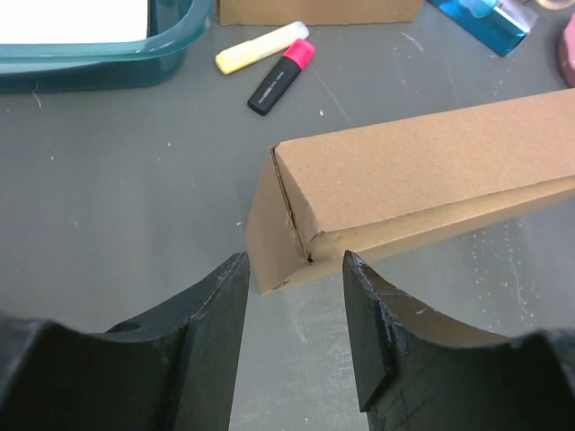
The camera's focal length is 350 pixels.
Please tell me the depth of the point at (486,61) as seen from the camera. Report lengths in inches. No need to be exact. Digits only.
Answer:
19
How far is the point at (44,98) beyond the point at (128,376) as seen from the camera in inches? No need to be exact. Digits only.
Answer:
11
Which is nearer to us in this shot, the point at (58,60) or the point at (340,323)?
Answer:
point at (58,60)
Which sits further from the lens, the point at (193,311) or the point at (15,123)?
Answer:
point at (15,123)
